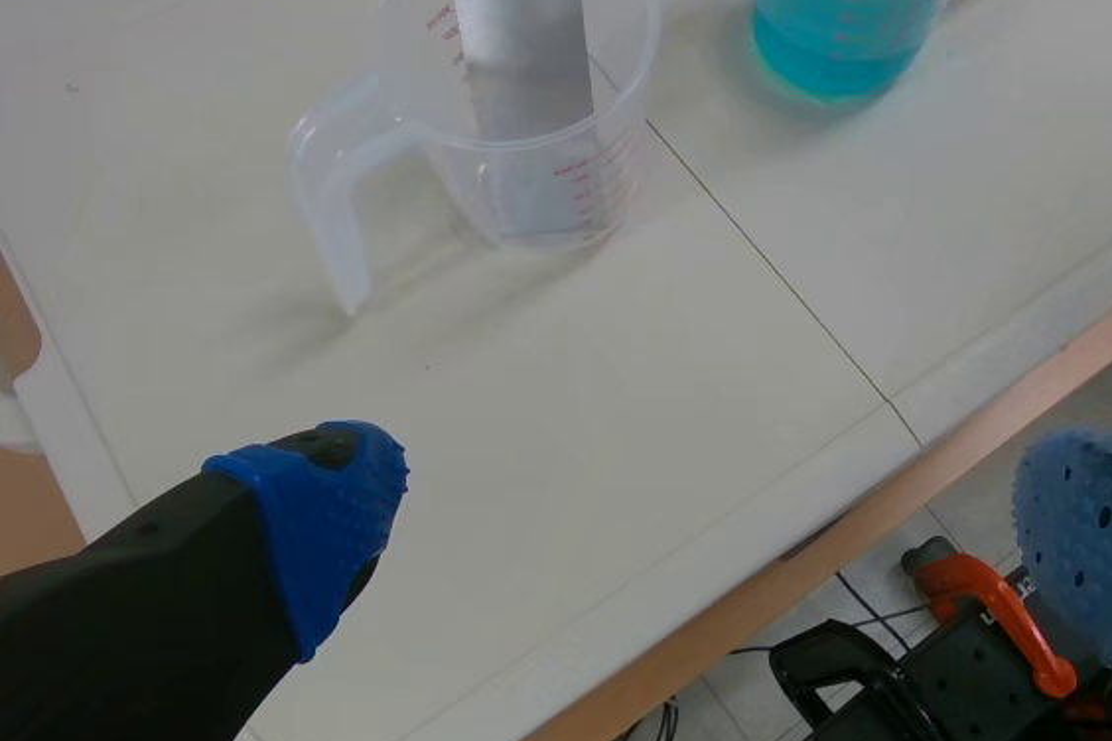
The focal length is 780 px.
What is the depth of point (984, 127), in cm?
33.1
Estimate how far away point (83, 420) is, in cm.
28.3
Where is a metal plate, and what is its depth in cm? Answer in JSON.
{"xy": [511, 24], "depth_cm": 25.9}
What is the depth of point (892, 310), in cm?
30.2
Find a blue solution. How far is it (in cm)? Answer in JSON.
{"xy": [838, 24], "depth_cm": 29.9}
